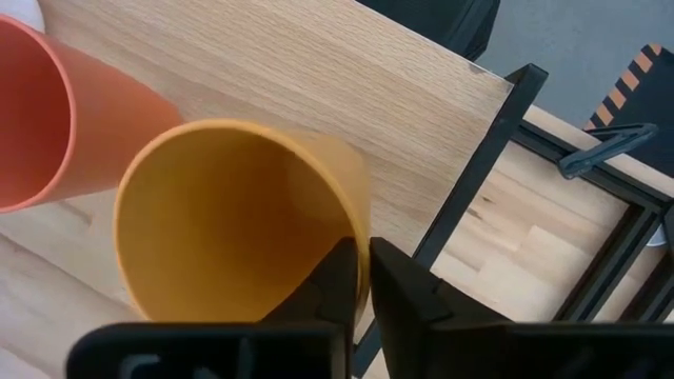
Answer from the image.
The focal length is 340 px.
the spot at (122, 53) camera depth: 10 inches.
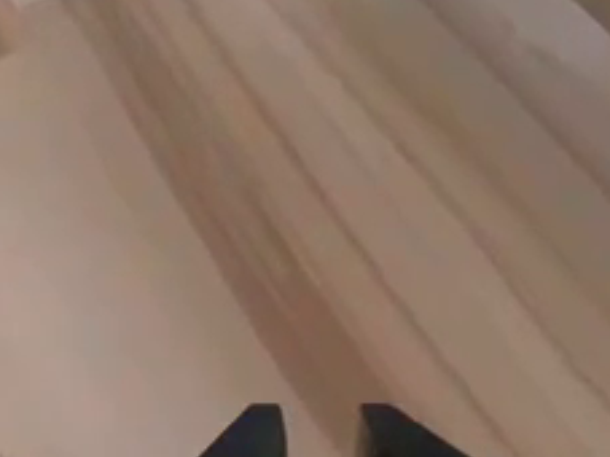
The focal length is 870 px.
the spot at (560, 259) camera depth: 13 inches.
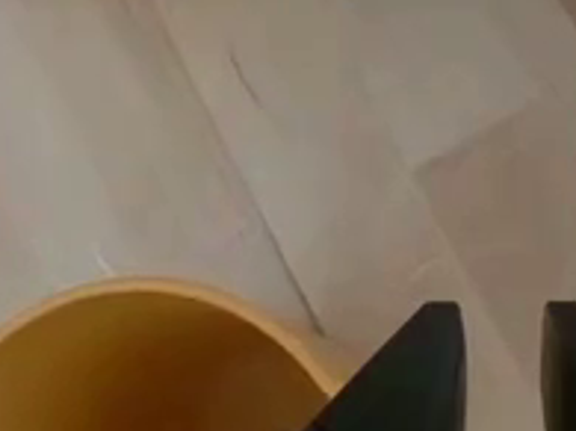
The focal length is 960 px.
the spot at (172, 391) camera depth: 11 inches.
